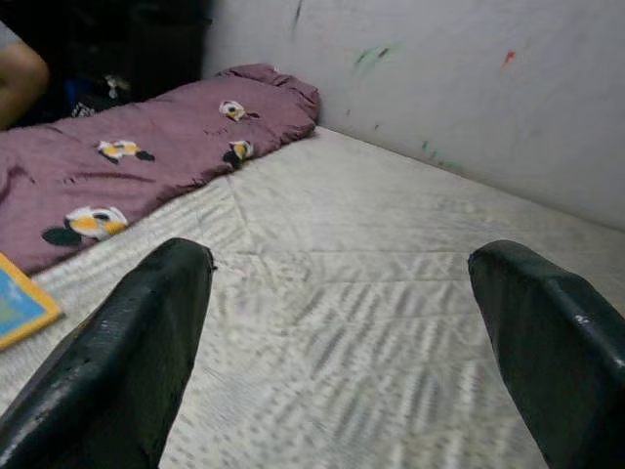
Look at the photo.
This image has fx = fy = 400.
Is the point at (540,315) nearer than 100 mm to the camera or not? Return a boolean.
true

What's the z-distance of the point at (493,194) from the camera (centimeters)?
It's 127.3 cm away.

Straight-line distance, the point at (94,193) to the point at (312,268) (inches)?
Approximately 17.5 in.

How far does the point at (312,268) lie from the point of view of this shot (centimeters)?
Maybe 74.1 cm.

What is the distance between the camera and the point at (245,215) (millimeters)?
That's 855 mm.

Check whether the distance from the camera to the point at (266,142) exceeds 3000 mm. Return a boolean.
false

